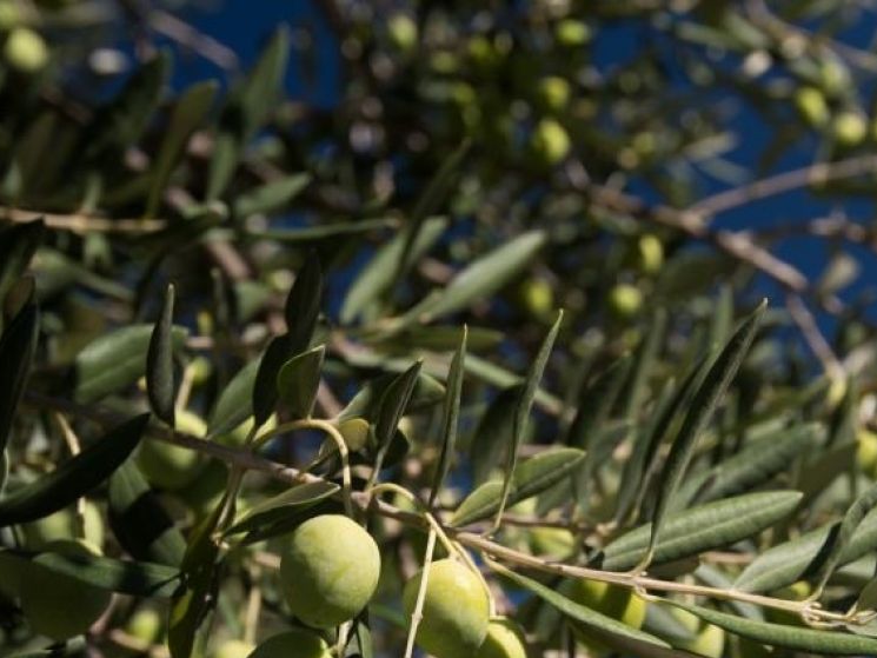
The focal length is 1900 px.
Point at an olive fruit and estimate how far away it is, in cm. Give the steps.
Pixel: (329, 570)
Edges: (313, 626), (344, 516)
Size in the image = √((344 - 313)² + (626 - 516)²) = 114 px
Real size ≈ 2.1 cm
Depth = focal length × real size / size in the image = 1900 × 2.1 / 114 = 35.0 cm
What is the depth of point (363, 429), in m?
0.365
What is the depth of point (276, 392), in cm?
39.2
